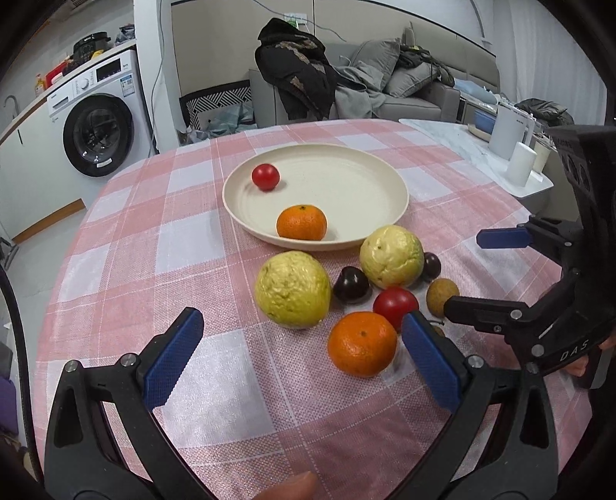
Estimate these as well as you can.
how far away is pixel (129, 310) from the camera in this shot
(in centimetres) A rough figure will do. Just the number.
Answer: 16
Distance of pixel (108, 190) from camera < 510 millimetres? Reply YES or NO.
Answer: YES.
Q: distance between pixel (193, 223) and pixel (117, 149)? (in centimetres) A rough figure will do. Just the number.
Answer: 117
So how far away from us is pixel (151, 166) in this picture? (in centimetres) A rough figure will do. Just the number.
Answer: 36
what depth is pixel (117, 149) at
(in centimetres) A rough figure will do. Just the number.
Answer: 89
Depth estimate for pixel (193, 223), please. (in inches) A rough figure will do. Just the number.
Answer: 9
